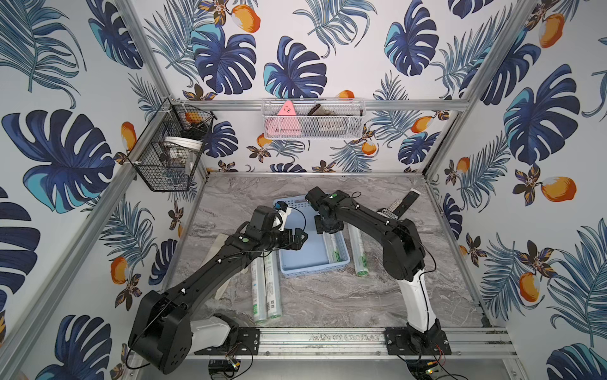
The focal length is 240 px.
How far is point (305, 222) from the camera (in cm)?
66.1
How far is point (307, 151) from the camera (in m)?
1.181
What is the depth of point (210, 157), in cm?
120.2
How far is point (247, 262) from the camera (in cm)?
58.7
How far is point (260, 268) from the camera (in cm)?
88.1
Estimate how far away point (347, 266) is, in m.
0.925
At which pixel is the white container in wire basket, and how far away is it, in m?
(187, 153), 0.818 m
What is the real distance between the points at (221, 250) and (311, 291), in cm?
43.5
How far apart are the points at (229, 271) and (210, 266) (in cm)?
4.6
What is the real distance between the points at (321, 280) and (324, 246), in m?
0.132
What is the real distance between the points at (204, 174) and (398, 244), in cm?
103.6
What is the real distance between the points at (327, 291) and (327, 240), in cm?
19.3
